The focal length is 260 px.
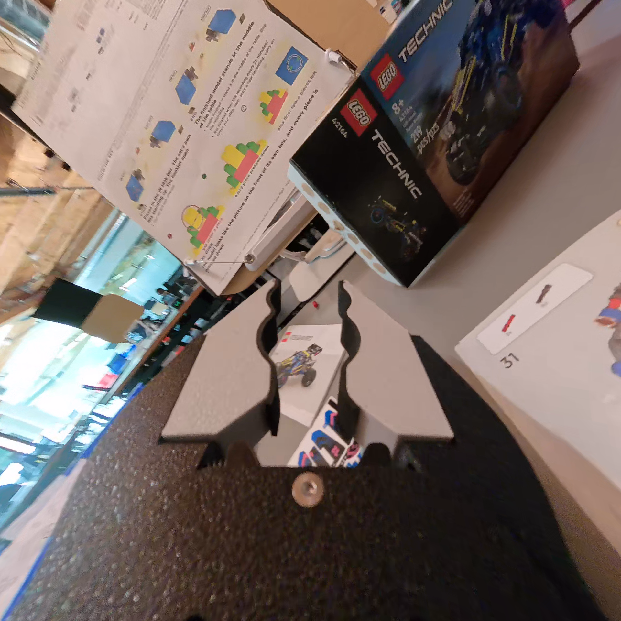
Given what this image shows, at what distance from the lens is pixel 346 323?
107mm

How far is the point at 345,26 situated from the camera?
269 millimetres

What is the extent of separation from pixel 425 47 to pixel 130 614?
283mm

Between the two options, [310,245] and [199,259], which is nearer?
[199,259]

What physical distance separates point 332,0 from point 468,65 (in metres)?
0.184

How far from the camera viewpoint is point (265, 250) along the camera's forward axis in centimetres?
29.8

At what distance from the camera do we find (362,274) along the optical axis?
1.015 ft

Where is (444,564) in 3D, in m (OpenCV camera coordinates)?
(0.021, 0.040, 0.041)

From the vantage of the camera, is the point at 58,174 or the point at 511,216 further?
the point at 58,174

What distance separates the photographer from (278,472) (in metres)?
0.052

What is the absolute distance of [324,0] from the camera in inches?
10.62

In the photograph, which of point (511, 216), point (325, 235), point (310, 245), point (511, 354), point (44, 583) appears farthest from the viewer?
point (310, 245)

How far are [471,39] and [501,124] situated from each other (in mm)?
64

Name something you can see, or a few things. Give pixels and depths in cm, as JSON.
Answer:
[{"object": "printed sheet", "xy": [161, 111], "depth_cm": 31.6}, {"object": "sticker sheet", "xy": [327, 440], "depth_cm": 19.5}, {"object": "small white booklet", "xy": [309, 355], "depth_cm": 28.1}, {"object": "open instruction book", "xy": [538, 352], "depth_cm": 12.2}, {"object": "table", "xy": [420, 315], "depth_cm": 20.1}]

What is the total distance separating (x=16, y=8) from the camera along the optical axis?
174.8 centimetres

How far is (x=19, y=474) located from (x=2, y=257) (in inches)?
156.62

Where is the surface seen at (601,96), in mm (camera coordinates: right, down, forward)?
(224, -164, 200)

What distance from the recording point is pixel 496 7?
0.626 feet
